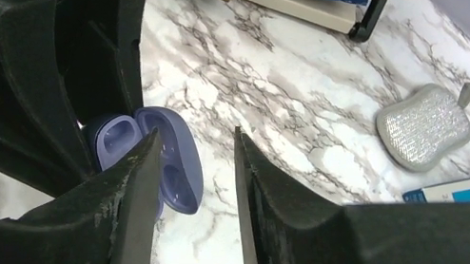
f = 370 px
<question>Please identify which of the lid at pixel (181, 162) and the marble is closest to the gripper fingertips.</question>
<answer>The lid</answer>
